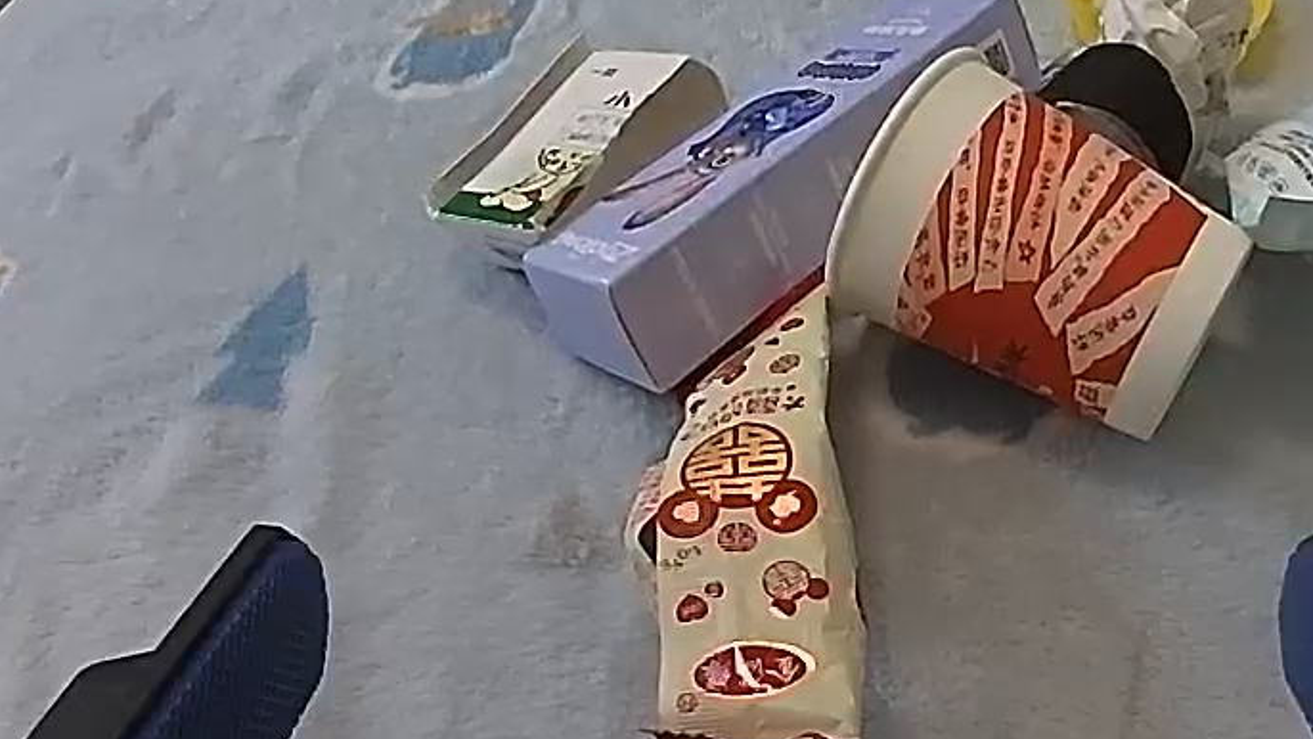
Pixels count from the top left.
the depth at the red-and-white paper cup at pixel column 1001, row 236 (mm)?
In this image, the depth of the red-and-white paper cup at pixel column 1001, row 236 is roughly 243 millimetres.
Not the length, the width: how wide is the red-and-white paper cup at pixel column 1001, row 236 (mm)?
The red-and-white paper cup at pixel column 1001, row 236 measures 80 millimetres across.
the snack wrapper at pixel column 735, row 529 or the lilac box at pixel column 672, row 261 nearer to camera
From the camera's viewpoint, the closer of the snack wrapper at pixel column 735, row 529 and the lilac box at pixel column 672, row 261 is the snack wrapper.
